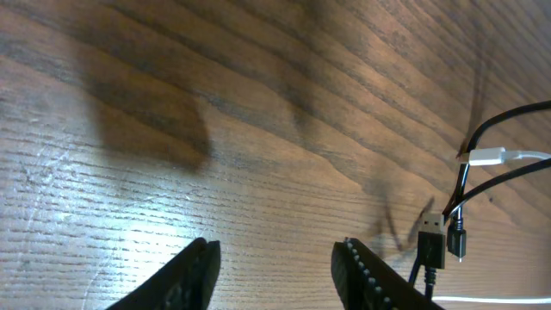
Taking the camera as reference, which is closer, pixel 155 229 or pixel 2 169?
pixel 2 169

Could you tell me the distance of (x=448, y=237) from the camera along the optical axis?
0.621 ft

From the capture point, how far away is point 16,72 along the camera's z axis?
0.08 meters

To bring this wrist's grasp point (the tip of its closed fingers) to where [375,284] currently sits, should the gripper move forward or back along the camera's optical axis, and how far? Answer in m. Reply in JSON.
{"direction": "back", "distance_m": 0.029}

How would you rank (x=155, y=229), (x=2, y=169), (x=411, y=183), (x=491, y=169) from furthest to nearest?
(x=491, y=169), (x=411, y=183), (x=155, y=229), (x=2, y=169)

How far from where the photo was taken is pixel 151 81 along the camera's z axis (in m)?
0.10

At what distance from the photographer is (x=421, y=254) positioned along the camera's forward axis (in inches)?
7.19

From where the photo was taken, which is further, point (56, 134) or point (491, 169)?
point (491, 169)

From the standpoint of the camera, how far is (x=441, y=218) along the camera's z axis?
0.621 ft

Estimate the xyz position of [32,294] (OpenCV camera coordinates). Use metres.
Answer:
(-0.094, 0.053, 0.106)

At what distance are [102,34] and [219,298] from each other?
127mm

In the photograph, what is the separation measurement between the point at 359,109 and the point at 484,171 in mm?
127

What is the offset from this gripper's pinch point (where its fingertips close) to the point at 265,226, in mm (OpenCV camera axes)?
(-5, 2, 43)

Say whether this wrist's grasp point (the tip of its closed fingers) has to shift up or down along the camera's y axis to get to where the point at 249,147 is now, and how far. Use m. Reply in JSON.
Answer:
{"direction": "up", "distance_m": 0.037}

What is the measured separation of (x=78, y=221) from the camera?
0.340 ft

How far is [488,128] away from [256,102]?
0.534 feet

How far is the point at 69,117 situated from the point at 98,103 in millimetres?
10

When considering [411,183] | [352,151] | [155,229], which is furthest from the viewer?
[411,183]

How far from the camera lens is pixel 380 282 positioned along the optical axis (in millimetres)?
66

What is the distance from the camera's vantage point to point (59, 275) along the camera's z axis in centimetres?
10.8

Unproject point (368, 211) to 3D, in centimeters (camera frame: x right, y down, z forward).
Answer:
(5.3, 3.3, 16.4)

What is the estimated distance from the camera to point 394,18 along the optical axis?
0.419ft

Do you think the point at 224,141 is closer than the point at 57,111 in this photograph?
No

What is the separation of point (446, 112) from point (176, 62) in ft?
0.49

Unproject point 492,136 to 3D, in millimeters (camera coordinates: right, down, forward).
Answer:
(146, -13, 188)

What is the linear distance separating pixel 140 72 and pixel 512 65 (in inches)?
8.22

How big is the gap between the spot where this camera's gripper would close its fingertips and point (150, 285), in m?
0.04
